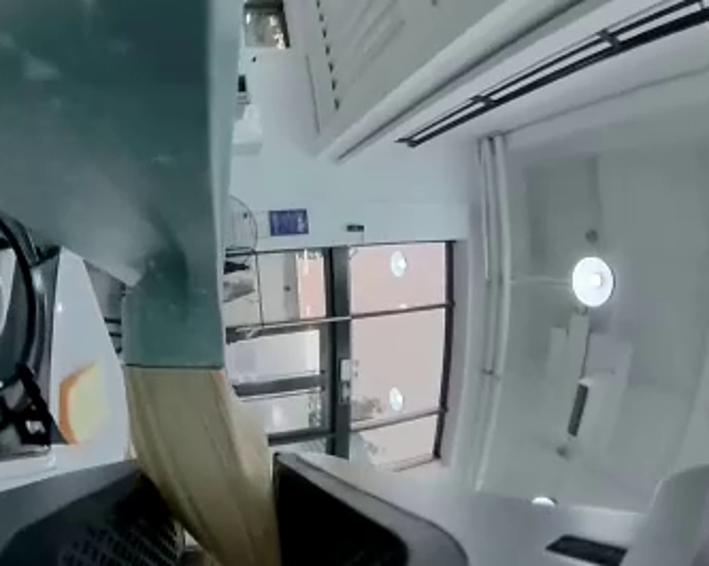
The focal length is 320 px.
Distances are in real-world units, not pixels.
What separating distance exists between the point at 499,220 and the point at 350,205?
81.78 inches

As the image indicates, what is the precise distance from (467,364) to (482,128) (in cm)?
319.3

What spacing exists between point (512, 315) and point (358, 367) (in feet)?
7.514

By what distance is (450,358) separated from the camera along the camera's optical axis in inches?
206.37

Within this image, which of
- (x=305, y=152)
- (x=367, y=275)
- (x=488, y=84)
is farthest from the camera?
(x=367, y=275)

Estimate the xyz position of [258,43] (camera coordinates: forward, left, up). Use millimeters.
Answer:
(3411, 960, 3036)

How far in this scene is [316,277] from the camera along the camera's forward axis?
409.1 cm

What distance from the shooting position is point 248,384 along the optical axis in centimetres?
384.3

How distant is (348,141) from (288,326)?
7.448 feet

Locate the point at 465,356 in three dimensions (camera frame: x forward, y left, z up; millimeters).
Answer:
(4952, -1671, -1059)

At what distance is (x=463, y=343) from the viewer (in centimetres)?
499.2

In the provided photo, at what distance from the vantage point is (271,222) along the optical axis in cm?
351.5

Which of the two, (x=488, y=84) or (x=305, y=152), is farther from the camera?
(x=305, y=152)

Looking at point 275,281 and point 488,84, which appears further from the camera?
point 275,281

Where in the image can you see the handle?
(213, 484)

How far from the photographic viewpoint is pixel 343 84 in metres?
3.425

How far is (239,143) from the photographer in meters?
3.032

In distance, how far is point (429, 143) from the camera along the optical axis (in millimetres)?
4377
